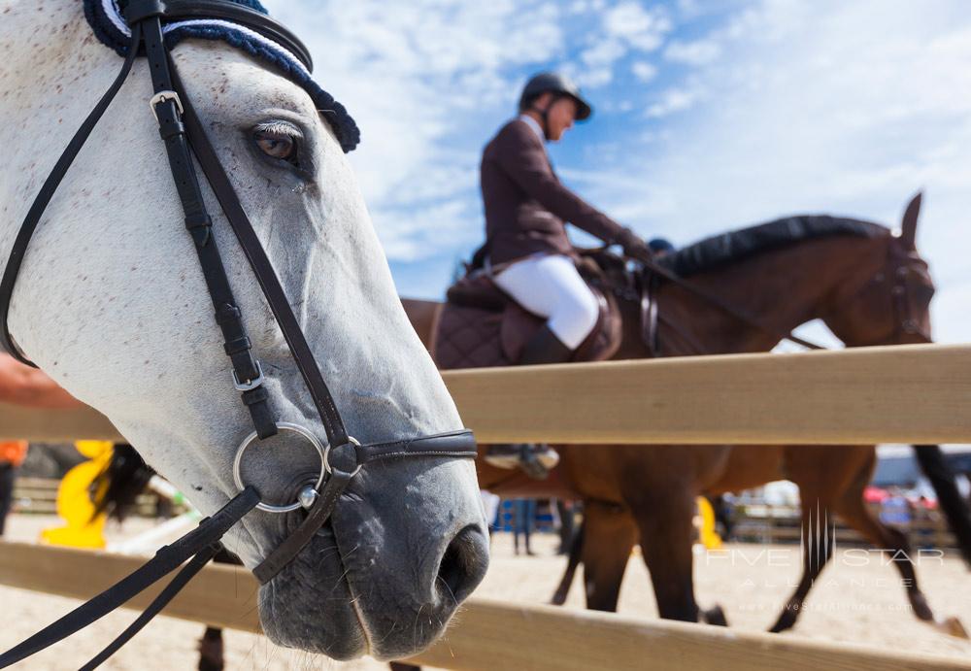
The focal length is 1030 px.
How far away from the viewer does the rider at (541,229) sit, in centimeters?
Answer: 369.9 cm
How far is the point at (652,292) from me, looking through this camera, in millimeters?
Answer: 3748 mm
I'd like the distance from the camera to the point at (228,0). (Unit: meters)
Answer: 1.959 m
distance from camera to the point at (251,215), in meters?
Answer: 1.870 m
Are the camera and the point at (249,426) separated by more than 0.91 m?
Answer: yes
